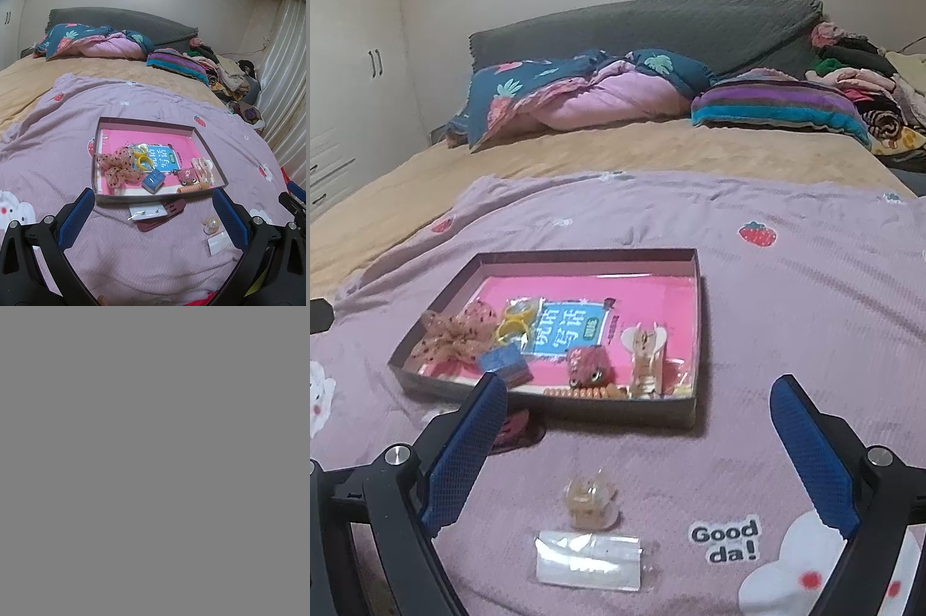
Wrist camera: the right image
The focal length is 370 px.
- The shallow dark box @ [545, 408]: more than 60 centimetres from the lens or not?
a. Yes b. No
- b
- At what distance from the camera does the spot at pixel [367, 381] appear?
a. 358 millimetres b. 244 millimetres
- a
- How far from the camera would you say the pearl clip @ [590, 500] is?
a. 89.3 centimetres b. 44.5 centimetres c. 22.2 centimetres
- c
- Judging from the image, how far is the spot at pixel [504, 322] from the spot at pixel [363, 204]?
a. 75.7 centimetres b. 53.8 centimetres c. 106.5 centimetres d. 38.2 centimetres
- c
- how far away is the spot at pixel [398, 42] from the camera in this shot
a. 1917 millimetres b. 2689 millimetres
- a
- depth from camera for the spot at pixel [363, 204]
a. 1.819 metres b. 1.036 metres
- b
